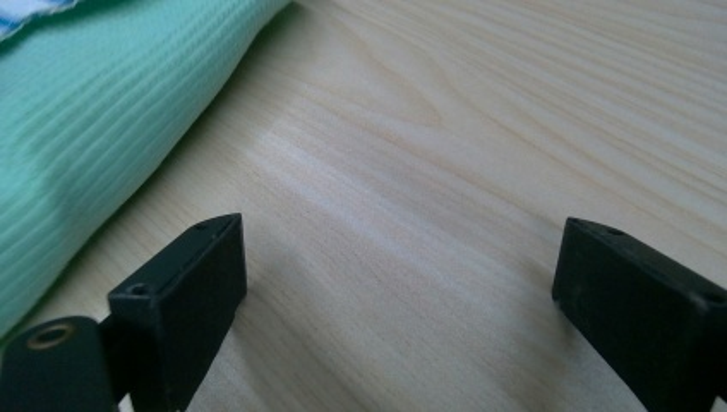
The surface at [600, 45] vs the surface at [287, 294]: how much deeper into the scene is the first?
0.047 m
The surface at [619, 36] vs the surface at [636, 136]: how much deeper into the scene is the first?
0.023 m
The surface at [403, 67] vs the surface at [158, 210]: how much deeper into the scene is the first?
0.029 m
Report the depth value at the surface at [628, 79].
0.139 m
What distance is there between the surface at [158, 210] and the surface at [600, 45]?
0.174 m
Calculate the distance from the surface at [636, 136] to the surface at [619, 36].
0.052 m
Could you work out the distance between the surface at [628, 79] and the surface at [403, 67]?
0.085 m
